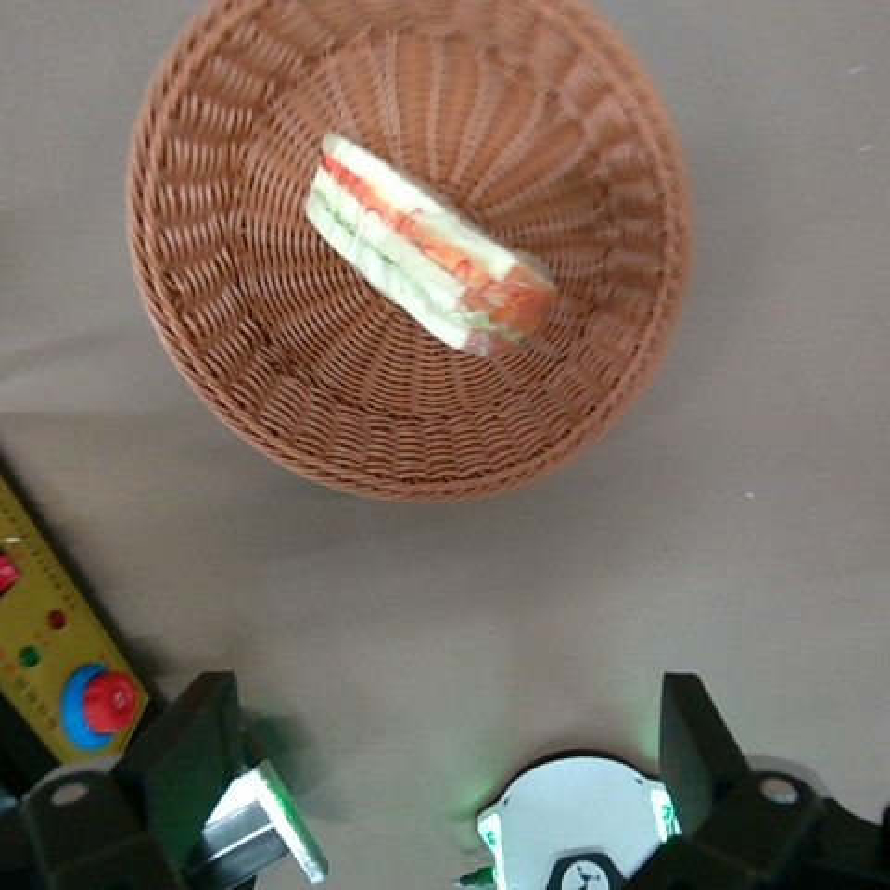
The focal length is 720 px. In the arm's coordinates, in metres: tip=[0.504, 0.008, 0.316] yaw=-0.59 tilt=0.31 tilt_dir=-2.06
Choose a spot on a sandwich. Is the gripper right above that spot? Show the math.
Sandwich: at (427, 245)
Where the gripper would land: (469, 306)
Offset right in the picture ≈ -0.017 m
Offset up in the picture ≈ 0.057 m
Picture right, in the arm's axes = (cos(yaw), sin(yaw)) = (cos(-0.59), sin(-0.59)) = (0.831, -0.556)
Picture up, in the arm's axes = (-sin(yaw), cos(yaw)) = (0.556, 0.831)
Move = offset right · picture right + offset up · picture up = -0.017 · (0.831, -0.556) + 0.057 · (0.556, 0.831) = (0.018, 0.057) m
Goal = tip + move = (0.504, 0.008) + (0.018, 0.057) = (0.522, 0.065) m
Length of the move = √(0.018² + 0.057²) = 0.060 m
Lined up (within 0.02 m)? 0.060 ≥ 0.02, so no
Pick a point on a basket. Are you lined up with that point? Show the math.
Basket: at (264, 399)
Where the gripper would land: (469, 306)
Offset right in the picture ≈ -0.124 m
Offset up in the picture ≈ -0.045 m
Picture right, in the arm's axes = (cos(yaw), sin(yaw)) = (cos(-0.59), sin(-0.59)) = (0.831, -0.556)
Picture up, in the arm's axes = (-sin(yaw), cos(yaw)) = (0.556, 0.831)
Move = offset right · picture right + offset up · picture up = -0.124 · (0.831, -0.556) + (-0.045) · (0.556, 0.831) = (-0.128, 0.032) m
Goal = tip + move = (0.504, 0.008) + (-0.128, 0.032) = (0.376, 0.040) m
Length of the move = √((-0.128)² + 0.032²) = 0.132 m
Lined up (within 0.02 m)? 0.132 ≥ 0.02, so no
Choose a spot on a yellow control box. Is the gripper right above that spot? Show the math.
Yellow control box: at (13, 622)
Where the gripper would land: (469, 306)
Offset right in the picture ≈ -0.294 m
Offset up in the picture ≈ -0.178 m
Picture right, in the arm's axes = (cos(yaw), sin(yaw)) = (cos(-0.59), sin(-0.59)) = (0.831, -0.556)
Picture up, in the arm's axes = (-sin(yaw), cos(yaw)) = (0.556, 0.831)
Move = offset right · picture right + offset up · picture up = -0.294 · (0.831, -0.556) + (-0.178) · (0.556, 0.831) = (-0.343, 0.016) m
Goal = tip + move = (0.504, 0.008) + (-0.343, 0.016) = (0.161, 0.024) m
Length of the move = √((-0.343)² + 0.016²) = 0.343 m
Lined up (within 0.02 m)? 0.343 ≥ 0.02, so no
